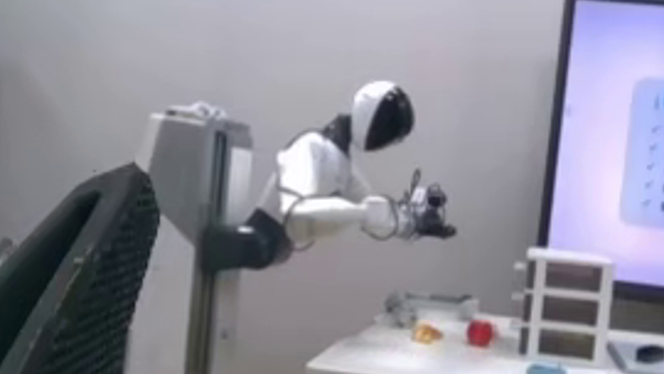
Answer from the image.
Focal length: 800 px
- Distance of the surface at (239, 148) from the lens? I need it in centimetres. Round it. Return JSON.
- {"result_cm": 253}
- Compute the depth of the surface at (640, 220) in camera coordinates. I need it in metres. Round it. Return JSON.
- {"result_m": 2.96}
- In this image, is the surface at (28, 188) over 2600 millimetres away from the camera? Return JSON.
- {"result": true}
